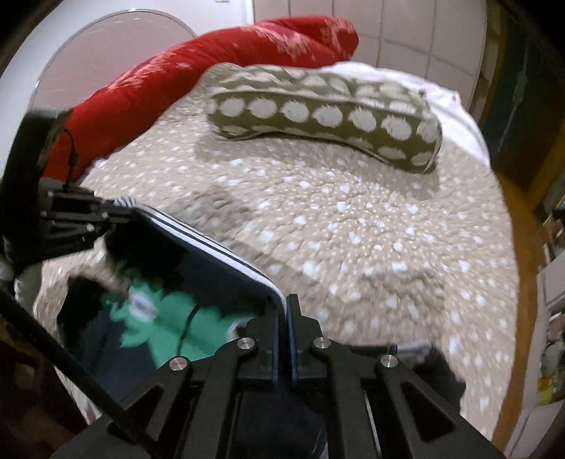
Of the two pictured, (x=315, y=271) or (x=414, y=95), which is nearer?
(x=315, y=271)

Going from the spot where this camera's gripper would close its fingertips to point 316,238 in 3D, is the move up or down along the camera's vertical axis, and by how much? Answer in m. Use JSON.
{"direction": "up", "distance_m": 0.041}

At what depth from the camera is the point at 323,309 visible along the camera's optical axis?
0.179 metres

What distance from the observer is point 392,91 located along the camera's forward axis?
25.4 centimetres

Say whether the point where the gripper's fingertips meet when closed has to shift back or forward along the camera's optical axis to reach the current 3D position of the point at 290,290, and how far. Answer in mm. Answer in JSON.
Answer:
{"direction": "forward", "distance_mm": 62}

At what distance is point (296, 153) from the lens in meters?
0.308

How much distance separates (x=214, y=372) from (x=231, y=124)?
346 millimetres

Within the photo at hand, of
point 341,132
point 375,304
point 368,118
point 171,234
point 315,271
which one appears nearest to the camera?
point 171,234

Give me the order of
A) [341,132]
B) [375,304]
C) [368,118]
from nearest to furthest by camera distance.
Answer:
1. [375,304]
2. [368,118]
3. [341,132]

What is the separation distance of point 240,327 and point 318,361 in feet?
0.286

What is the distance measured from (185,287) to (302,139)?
0.287 metres

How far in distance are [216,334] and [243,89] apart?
1.079ft

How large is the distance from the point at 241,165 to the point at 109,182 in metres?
0.272

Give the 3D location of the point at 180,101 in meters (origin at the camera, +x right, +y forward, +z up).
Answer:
(-0.253, 0.430, 0.366)

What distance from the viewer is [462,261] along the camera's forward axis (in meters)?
0.183

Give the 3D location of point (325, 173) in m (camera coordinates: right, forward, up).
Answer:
(0.062, 0.278, 0.093)

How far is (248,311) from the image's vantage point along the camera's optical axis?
15.2 cm

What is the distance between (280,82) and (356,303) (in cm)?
34.4

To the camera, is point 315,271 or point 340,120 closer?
point 315,271

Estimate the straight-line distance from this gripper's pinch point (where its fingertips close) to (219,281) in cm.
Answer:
6.2

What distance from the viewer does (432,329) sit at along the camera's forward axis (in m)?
0.151

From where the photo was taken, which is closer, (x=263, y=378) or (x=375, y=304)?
(x=263, y=378)

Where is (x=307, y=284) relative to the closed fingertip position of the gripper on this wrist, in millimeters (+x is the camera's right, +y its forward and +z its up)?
(25, 65, -1)

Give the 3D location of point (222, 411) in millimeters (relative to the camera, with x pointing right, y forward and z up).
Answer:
(-16, 46, -47)

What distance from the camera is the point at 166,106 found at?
41.9cm

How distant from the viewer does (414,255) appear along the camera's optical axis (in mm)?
198

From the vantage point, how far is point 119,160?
1.152 feet
